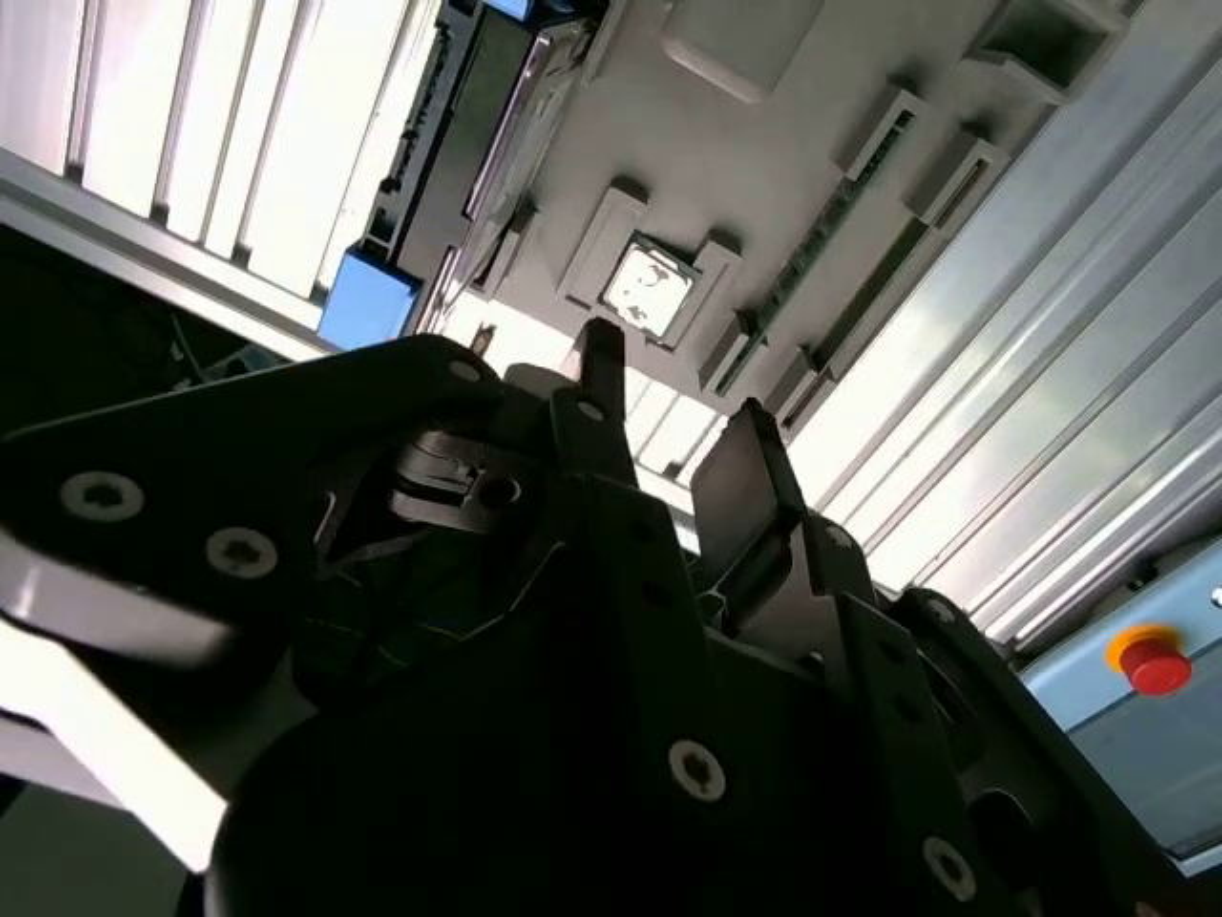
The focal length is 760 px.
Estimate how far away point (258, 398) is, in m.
0.09
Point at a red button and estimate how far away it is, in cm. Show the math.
Pixel: (1156, 669)
Edges: (1155, 639), (1155, 694)
Span in pixels = 694 - 639 = 55 px
Real span: about 2.9 cm
Depth = focal length * real span / span in pixels = 760 * 2.9 / 55 = 40.1 cm
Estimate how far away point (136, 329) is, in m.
1.28
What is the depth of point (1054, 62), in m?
0.27
